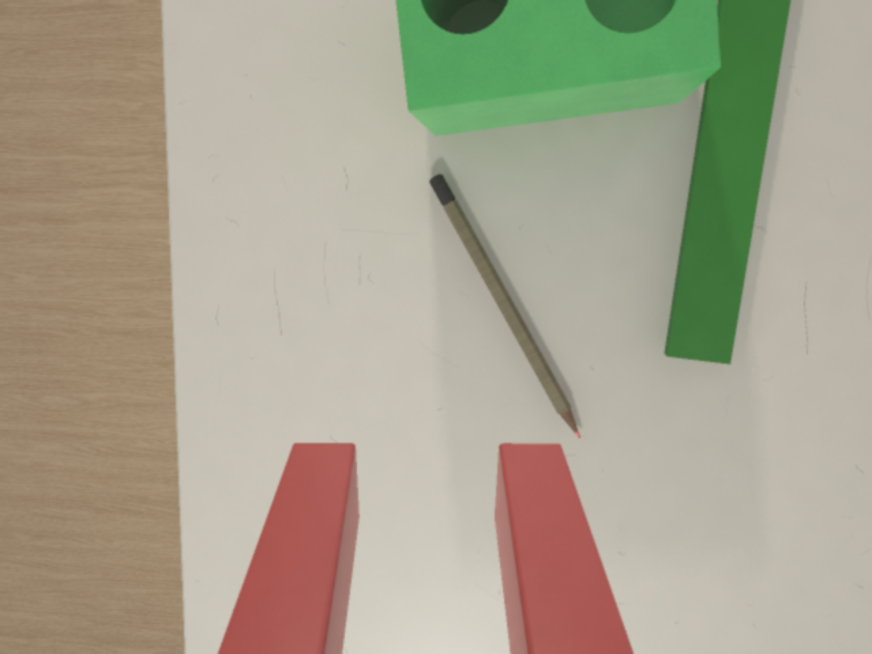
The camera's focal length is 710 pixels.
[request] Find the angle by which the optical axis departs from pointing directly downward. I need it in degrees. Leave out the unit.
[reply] 11
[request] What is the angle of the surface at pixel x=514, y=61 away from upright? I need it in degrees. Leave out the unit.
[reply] 90
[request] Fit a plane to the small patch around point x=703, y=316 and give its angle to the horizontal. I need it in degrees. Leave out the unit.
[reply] 0
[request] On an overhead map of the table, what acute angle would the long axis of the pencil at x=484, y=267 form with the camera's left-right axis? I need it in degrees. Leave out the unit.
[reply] 60
